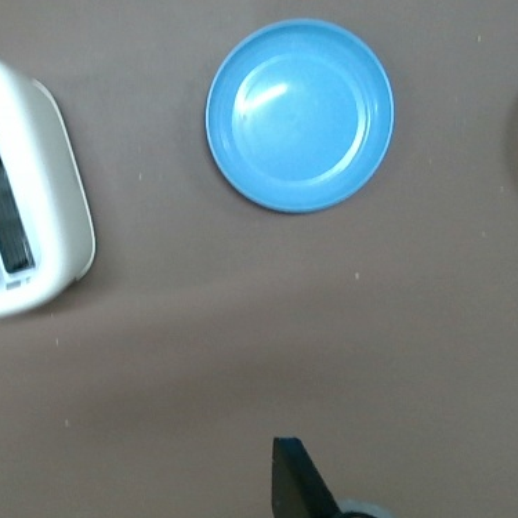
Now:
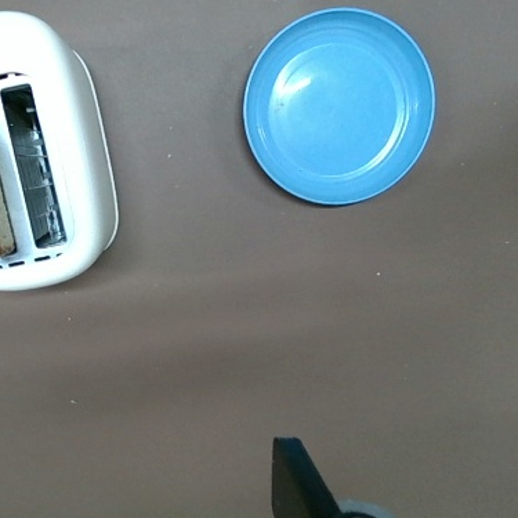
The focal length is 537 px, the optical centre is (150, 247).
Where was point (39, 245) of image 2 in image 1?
[12, 271]
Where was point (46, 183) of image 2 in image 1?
[16, 212]
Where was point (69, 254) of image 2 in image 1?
[39, 278]
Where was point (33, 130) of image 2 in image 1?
[0, 163]
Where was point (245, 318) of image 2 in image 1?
[228, 329]
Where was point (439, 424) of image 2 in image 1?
[434, 422]
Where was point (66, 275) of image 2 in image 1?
[40, 299]
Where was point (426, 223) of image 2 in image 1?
[399, 221]
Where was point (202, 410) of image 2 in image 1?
[194, 424]
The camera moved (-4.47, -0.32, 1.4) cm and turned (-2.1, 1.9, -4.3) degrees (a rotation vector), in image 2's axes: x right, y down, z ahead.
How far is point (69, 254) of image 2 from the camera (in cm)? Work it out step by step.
Same point in image 1: (39, 278)
Lens distortion: small
Corrected for the turn = (39, 278) rotated by (2.1, -1.9, 4.3) degrees = (19, 249)
Parallax in x = 19 - 69 = -50 px
Pixels from centre = 19 - 150 = -131 px
Depth = (focal length * move right - pixels from centre * move ahead) / parallax = (537 * (-4.47) - (-131) * 1.4) / (-50) = (-2400.39 - (-183.4)) / (-50) = -2216.99 / (-50) = 44.3 cm
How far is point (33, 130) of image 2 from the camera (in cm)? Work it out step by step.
Same point in image 1: (0, 163)
Lens distortion: small
Corrected for the turn = (0, 163) rotated by (2.1, -1.9, 4.3) degrees = (-13, 130)
Parallax in x = -13 - 33 = -46 px
Pixels from centre = -13 - 150 = -163 px
Depth = (focal length * move right - pixels from centre * move ahead) / parallax = (537 * (-4.47) - (-163) * 1.4) / (-46) = (-2400.39 - (-228.2)) / (-46) = -2172.19 / (-46) = 47.2 cm
